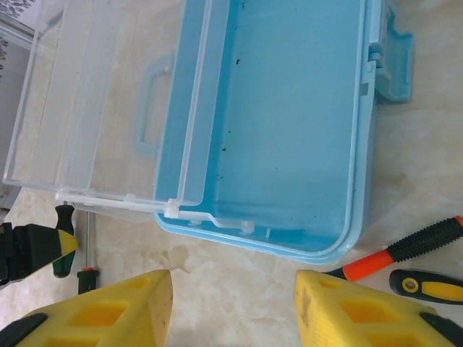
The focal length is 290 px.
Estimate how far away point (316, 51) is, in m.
0.24
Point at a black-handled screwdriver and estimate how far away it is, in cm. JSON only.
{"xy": [61, 267], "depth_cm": 38.1}
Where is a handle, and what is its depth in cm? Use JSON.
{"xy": [418, 285], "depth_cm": 16.7}
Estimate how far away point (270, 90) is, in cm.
26.4
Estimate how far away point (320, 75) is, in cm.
23.9
